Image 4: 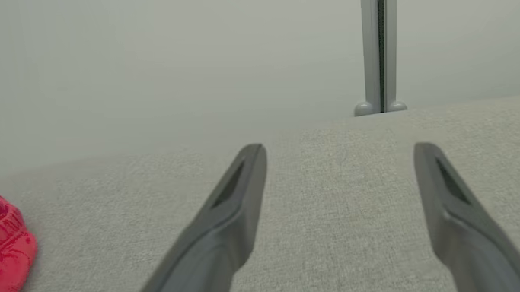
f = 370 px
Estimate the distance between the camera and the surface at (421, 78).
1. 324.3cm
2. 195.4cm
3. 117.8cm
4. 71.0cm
4.
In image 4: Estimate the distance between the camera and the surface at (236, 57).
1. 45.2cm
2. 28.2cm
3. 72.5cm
3.
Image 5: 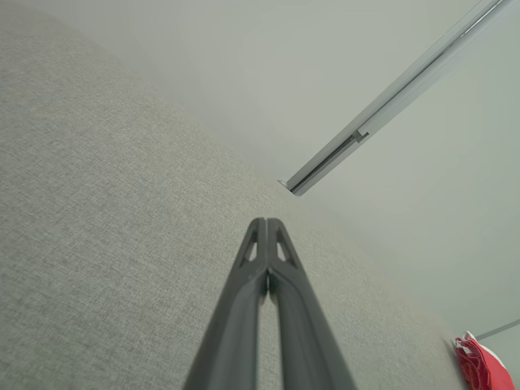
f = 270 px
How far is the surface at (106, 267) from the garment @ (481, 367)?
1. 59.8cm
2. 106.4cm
1.
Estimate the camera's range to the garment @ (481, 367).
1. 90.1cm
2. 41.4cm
2.
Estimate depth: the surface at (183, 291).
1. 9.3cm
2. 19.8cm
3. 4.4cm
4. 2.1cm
2.
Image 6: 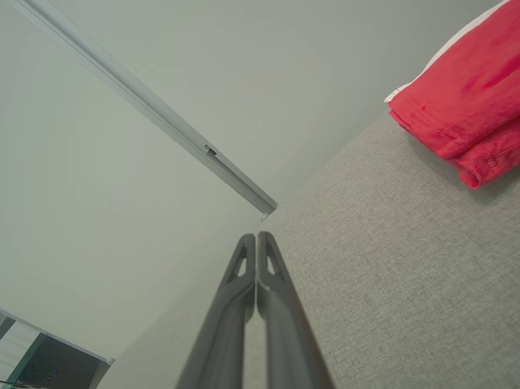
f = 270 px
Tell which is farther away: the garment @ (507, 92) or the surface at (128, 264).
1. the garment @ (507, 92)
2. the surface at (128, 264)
2.
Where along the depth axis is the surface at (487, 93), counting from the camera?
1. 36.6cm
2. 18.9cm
2.
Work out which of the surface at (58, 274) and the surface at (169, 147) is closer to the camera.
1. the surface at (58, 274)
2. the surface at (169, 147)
2.
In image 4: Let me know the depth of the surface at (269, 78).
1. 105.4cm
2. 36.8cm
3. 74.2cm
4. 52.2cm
3.
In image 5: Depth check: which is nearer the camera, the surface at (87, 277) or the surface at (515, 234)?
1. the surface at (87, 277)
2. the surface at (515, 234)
1.
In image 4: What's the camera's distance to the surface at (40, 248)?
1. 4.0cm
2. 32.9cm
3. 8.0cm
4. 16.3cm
2.
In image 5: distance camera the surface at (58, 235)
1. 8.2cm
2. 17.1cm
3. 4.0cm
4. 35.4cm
2.
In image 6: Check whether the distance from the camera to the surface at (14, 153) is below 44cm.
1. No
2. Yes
1.
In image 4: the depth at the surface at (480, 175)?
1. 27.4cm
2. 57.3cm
1.
